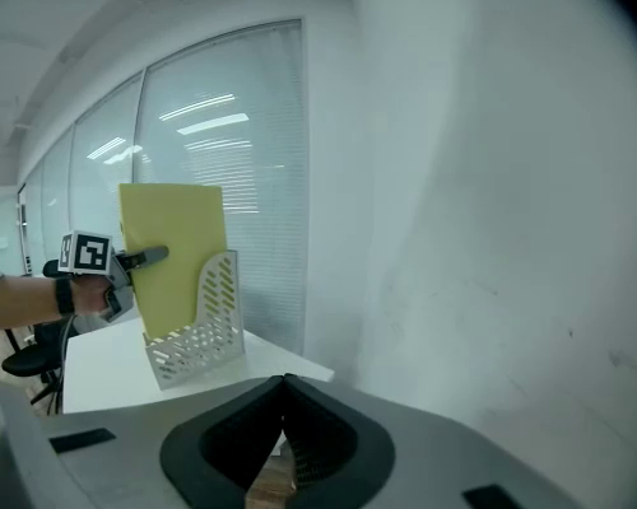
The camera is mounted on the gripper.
the point at x=359, y=138 further from lens than the folder at x=172, y=251
True or false?
True.
Measured from the camera, is the point at x=235, y=98 farther than the point at x=193, y=269? True or false?
True.
Given 78 cm, is the point at x=438, y=135 nearer the camera than that? True or false?
True.
